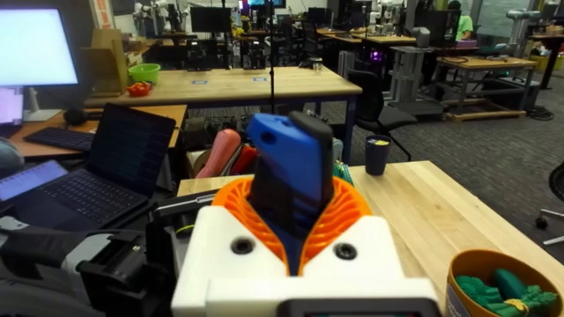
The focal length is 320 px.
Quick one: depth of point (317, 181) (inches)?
Its depth is about 4.6 inches.

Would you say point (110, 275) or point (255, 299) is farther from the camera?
Point (110, 275) is the farther one.

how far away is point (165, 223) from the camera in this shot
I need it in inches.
I'd estimate 10.5 inches.

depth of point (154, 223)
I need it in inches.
I'd estimate 10.5 inches.

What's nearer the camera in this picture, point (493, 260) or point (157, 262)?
Should be point (157, 262).

